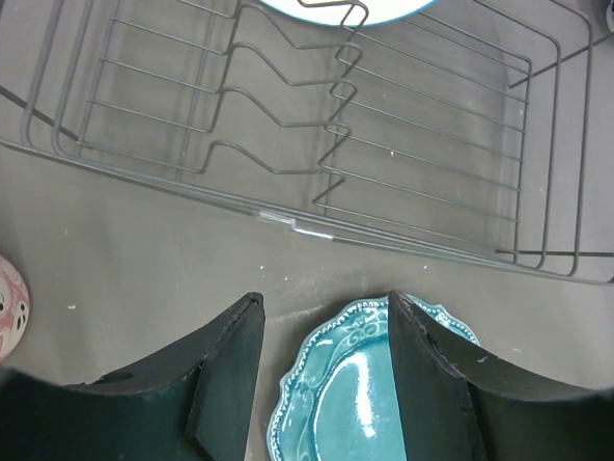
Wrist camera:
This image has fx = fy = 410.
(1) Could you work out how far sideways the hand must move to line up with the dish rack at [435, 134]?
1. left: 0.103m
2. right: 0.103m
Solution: 2
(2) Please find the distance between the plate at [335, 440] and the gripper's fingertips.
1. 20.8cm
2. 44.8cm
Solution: 1
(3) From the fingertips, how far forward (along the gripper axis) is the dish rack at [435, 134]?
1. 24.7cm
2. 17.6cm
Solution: 1
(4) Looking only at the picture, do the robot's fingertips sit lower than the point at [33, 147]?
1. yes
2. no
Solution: 1
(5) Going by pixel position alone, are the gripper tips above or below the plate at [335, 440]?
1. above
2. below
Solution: 1
